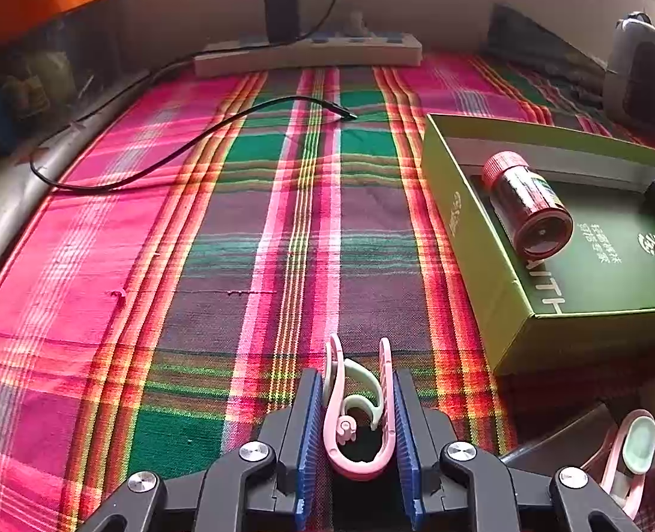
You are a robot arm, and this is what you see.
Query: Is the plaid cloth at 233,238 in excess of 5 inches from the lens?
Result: Yes
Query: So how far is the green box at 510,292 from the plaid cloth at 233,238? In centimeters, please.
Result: ~13.2 centimeters
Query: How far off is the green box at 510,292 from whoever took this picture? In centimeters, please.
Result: Around 10.9 centimeters.
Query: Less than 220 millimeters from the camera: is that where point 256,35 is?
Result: No
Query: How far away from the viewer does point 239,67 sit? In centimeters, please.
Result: 36.6 centimeters.
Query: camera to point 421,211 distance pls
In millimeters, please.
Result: Somewhere near 192 millimeters.
